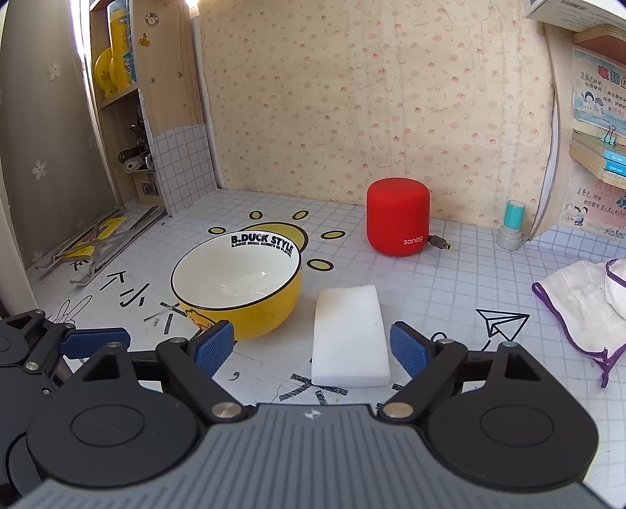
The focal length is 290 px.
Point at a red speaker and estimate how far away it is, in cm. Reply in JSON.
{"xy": [398, 204], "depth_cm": 30.9}
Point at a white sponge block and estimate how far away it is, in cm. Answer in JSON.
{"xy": [351, 356], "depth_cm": 21.5}
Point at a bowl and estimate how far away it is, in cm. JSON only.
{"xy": [242, 278], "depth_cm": 28.8}
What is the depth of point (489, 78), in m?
0.273
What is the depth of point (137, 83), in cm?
37.0
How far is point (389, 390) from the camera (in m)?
0.204
